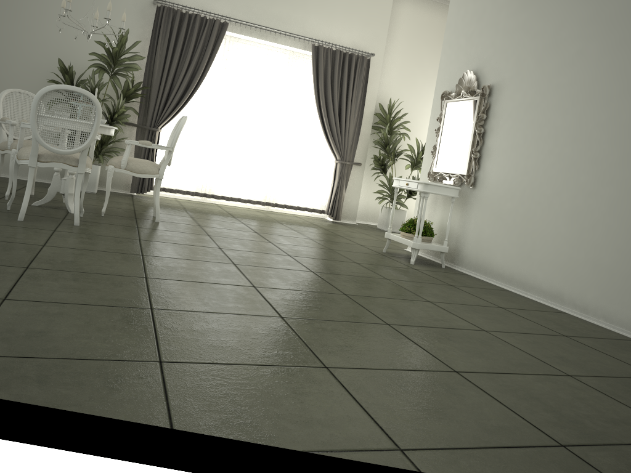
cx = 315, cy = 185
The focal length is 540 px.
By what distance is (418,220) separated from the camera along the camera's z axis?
17.2 ft

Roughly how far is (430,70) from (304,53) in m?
2.39

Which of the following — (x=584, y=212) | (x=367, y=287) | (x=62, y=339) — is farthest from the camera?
(x=584, y=212)

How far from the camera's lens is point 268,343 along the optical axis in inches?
87.5

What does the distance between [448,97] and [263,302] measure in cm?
384

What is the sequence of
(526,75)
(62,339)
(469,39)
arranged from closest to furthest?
(62,339), (526,75), (469,39)

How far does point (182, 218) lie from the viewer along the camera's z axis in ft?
18.9

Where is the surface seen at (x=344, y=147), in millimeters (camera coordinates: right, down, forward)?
(444, -570, 8249)

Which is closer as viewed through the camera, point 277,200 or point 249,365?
point 249,365

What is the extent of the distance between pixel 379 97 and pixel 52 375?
787cm

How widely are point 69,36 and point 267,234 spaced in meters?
3.98

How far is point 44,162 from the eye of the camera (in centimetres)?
414

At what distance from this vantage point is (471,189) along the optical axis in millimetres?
5359

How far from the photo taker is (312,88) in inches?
323

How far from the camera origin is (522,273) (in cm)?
454

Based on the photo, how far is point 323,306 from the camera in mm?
2998

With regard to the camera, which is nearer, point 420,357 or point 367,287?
point 420,357

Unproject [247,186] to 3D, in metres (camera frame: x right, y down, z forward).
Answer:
(-1.00, 0.02, 7.95)

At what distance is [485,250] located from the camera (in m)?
5.02

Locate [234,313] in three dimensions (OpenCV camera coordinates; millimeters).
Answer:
(-385, 609, 2584)

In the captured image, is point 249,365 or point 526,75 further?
point 526,75

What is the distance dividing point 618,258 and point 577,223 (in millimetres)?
447

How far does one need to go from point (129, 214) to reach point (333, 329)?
11.5 ft
